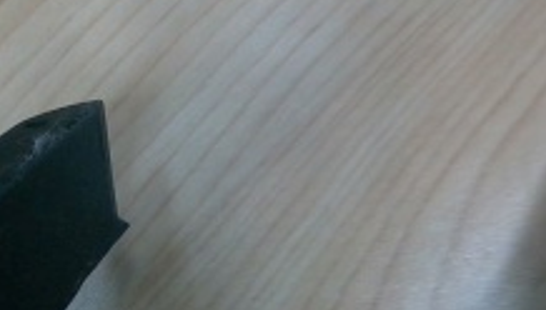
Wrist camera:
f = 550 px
By my estimate, pixel (26,111) is 113 millimeters from the camera.
Pixel (417,28) and pixel (404,218) sit about 41 millimeters from each other.
In the real scene, pixel (452,106) and pixel (131,88) are separated by 65 millimeters, point to point.
Pixel (404,218) is at a depth of 101 millimeters.
The vector from pixel (489,253) to pixel (103,68) has a length of 84 millimeters.
The camera's distance to pixel (103,68) comes out to 115 millimeters.
Relative to the camera, pixel (452,106) sits at a depth of 107 millimeters.
